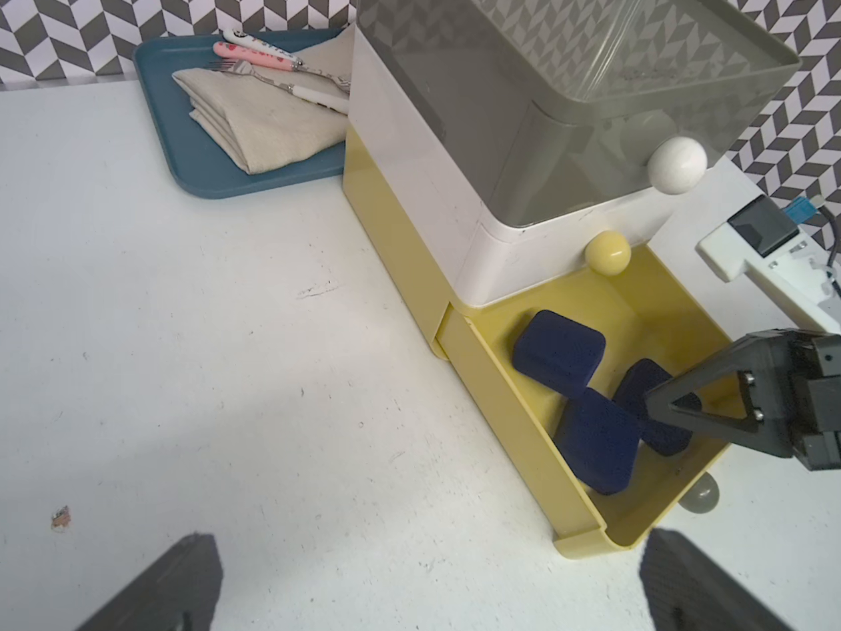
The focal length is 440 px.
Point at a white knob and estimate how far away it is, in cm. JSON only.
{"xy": [679, 163], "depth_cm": 24.2}
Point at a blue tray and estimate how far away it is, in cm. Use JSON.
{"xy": [203, 168], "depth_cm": 40.7}
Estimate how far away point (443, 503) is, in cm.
30.4
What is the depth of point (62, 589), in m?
0.239
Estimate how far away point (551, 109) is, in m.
0.192
